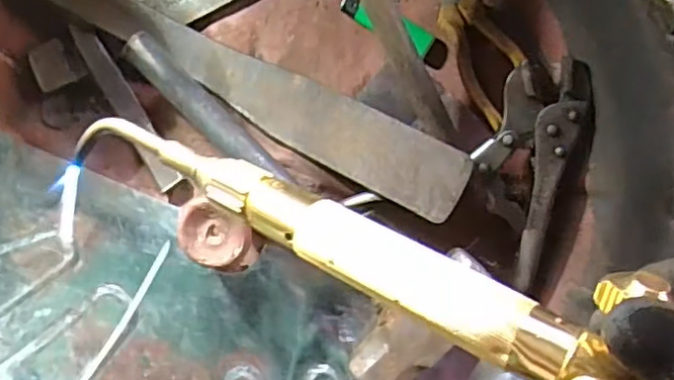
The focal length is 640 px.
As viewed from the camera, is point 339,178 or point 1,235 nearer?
point 339,178

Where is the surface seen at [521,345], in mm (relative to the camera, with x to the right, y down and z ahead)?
(64, 54, 222)

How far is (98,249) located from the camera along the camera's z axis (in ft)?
1.814

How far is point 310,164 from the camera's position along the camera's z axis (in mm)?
519

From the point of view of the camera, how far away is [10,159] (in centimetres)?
55.9

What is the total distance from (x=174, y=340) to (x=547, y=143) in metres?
0.349

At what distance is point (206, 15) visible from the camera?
1.789 feet

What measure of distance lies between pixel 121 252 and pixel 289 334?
158mm

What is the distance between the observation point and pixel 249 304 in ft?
1.769

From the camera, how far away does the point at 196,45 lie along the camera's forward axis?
0.532 metres

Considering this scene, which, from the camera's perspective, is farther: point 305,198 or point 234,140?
point 234,140

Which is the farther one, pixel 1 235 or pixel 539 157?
pixel 1 235

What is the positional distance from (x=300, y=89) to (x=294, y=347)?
216mm

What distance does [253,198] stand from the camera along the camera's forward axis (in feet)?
0.943

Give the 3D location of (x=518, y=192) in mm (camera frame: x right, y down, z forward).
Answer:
(152, 2, 534)

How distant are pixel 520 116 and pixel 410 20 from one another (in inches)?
4.85

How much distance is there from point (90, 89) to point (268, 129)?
0.569 feet

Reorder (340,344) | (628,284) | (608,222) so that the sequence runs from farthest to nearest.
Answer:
(340,344)
(608,222)
(628,284)

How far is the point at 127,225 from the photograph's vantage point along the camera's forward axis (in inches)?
21.40

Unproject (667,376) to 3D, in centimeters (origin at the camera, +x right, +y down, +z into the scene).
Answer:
(9.6, 5.4, 18.4)

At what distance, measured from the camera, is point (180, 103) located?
49.6cm

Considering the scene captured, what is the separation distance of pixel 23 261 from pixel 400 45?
37.4 cm

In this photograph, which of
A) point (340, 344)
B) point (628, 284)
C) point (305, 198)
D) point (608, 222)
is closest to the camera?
point (628, 284)
